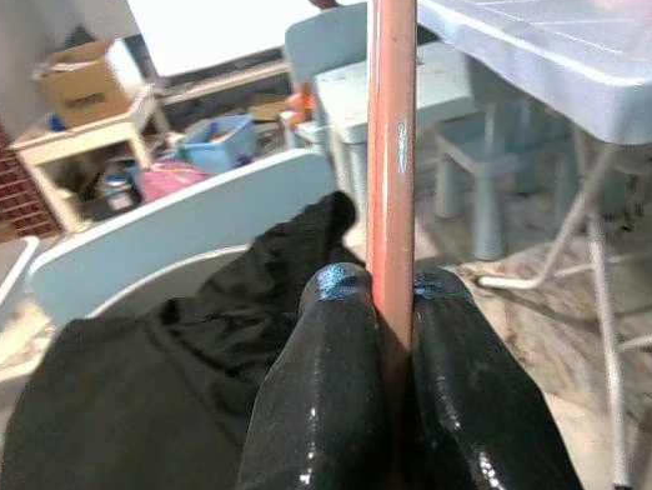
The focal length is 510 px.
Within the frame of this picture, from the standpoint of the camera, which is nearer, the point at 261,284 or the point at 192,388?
the point at 192,388

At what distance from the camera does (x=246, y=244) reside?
603 millimetres

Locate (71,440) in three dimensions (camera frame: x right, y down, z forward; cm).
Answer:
(-19.8, 15.3, 39.8)

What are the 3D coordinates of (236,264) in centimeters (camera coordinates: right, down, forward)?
(-9.3, 2.1, 53.3)

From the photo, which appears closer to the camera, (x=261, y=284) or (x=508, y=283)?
(x=261, y=284)

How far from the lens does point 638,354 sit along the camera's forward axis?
1014 millimetres

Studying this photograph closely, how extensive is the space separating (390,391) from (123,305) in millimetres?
544

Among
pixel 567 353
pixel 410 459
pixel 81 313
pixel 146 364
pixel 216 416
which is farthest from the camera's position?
pixel 567 353

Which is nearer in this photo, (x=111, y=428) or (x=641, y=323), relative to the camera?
(x=111, y=428)

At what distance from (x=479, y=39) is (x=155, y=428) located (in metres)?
0.531

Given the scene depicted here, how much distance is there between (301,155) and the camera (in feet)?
2.083

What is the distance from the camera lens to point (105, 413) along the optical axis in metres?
0.410

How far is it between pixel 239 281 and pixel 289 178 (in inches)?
7.44

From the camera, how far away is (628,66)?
0.348 meters

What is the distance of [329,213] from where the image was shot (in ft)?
1.795

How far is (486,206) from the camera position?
128.9 cm

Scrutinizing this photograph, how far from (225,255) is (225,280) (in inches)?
3.29

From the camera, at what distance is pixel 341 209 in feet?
1.844

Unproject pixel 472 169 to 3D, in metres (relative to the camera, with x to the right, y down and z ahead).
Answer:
(0.379, -0.195, 1.292)

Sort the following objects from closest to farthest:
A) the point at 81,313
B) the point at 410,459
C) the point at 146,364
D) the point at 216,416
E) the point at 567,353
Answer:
1. the point at 410,459
2. the point at 216,416
3. the point at 146,364
4. the point at 81,313
5. the point at 567,353

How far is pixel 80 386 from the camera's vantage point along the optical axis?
1.484ft

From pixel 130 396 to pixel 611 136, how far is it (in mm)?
422
